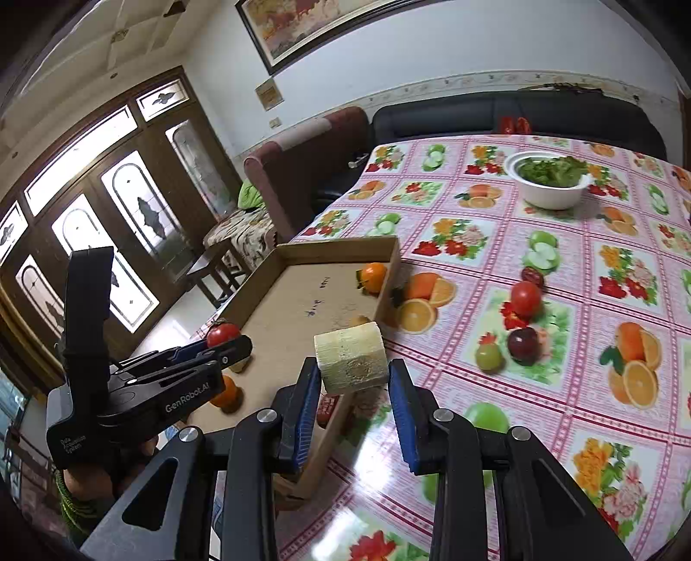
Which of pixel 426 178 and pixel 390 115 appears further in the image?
pixel 390 115

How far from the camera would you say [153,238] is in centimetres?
232.5

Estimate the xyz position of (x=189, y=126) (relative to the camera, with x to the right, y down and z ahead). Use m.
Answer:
(-1.984, -2.081, 2.287)

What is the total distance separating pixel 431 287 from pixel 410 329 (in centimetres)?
6.3

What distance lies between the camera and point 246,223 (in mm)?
2081

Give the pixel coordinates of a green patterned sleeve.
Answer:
[71,502]

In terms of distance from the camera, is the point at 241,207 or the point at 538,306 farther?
the point at 241,207

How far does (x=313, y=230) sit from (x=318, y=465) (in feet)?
1.36

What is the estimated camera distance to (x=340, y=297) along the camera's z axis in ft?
1.06

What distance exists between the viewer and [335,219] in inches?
19.58

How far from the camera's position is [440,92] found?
1250 mm

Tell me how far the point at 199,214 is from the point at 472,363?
336.1 cm

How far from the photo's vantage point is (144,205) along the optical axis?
6.979 feet

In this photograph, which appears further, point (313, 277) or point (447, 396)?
point (313, 277)

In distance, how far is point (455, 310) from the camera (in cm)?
25.5

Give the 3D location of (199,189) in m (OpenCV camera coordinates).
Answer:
(-1.852, -1.305, 2.648)

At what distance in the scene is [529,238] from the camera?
280mm

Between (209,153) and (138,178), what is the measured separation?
0.98 metres
